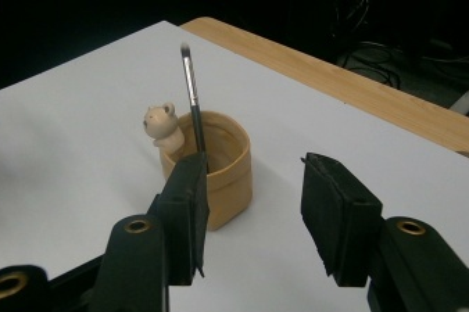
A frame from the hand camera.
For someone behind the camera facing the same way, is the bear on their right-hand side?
No
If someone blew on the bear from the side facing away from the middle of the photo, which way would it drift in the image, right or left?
Right
